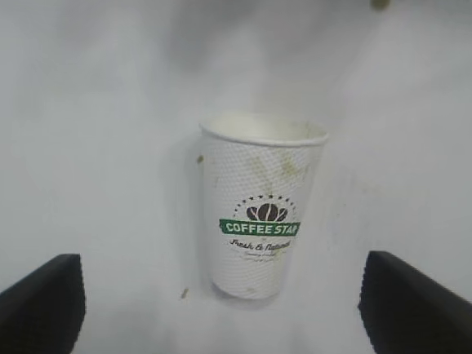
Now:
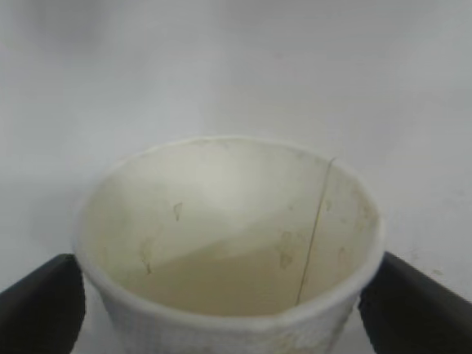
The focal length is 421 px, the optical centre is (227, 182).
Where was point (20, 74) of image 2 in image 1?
[158, 79]
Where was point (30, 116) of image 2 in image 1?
[158, 101]
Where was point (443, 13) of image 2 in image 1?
[360, 60]
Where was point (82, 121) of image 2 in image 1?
[185, 105]
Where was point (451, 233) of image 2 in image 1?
[371, 170]
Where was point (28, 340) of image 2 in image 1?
on the gripper
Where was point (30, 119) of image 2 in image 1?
[158, 103]
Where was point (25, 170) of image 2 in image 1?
[148, 131]
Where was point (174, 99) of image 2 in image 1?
[235, 95]
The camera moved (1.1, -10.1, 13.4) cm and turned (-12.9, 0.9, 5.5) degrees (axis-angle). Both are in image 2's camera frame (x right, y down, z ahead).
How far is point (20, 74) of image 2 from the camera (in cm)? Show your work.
Match in image 1: (158, 79)
Lens distortion: small
With the camera's turn undone = (158, 79) rotated by (12.9, -0.9, -5.5) degrees = (130, -21)
Disparity in x = 130 - 20 = 110 px
Pixels from centre = 130 - 227 = -97 px
Depth = (focal length * move right - pixels from centre * move ahead) / disparity = (421 * 1.1 - (-97) * 13.4) / 110 = (463.1 - (-1299.8)) / 110 = 1762.9 / 110 = 16.0 cm
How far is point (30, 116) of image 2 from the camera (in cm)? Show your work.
Match in image 1: (158, 101)
Lens distortion: small
With the camera's turn undone = (158, 101) rotated by (12.9, -0.9, -5.5) degrees = (133, 4)
Disparity in y = 4 - 116 = -112 px
Pixels from centre = 4 - 182 = -178 px
Depth = (focal length * move down - pixels from centre * move ahead) / disparity = (421 * (-10.1) - (-178) * 13.4) / (-112) = (-4252.1 - (-2385.2)) / (-112) = -1866.9 / (-112) = 16.7 cm
